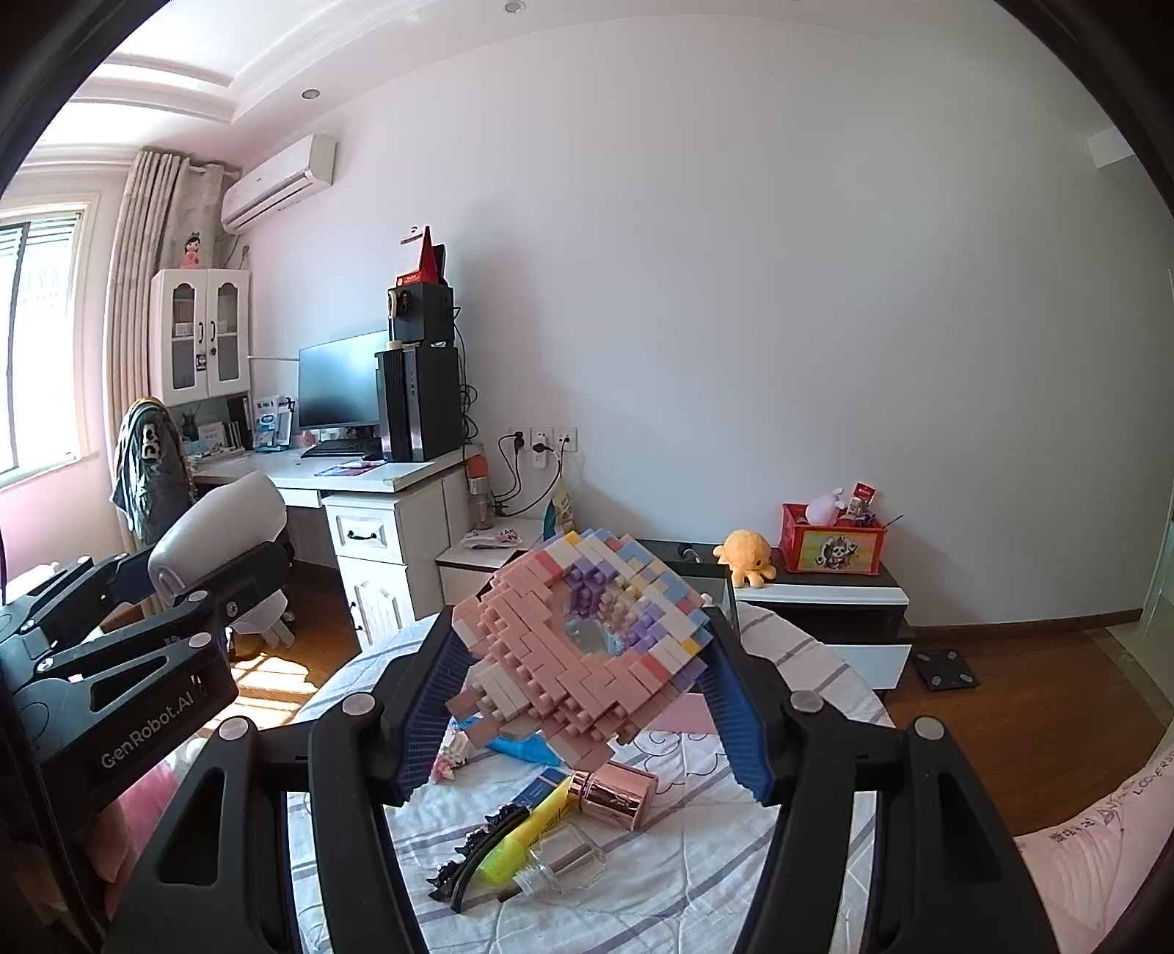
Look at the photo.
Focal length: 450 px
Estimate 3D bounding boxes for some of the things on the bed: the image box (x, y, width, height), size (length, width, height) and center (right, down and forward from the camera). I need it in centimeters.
- yellow tube: [478, 776, 95, 110]; [9.1, 1.8, 2.2]; [-3.5, 23.8, 22.9] cm

